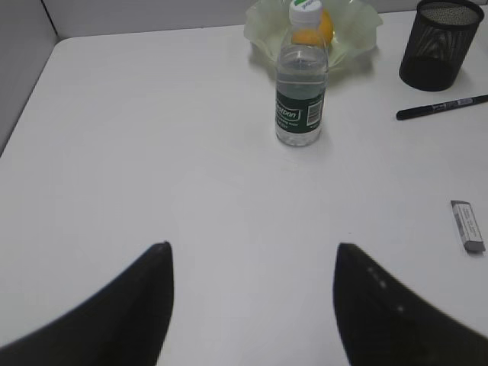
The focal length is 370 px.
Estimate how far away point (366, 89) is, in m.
0.545
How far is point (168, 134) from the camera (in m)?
0.499
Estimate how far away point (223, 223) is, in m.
0.403
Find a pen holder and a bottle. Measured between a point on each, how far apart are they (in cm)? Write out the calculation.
Pen holder: pixel (439, 45), depth: about 48.8 cm
Bottle: pixel (302, 84), depth: about 40.7 cm
Offset across the image: about 20.0 cm
Depth offset = 48.8 - 40.7 = 8.1 cm
Distance = sqrt(offset across the image^2 + depth offset^2) = sqrt(20.0^2 + 8.1^2) = 21.6 cm
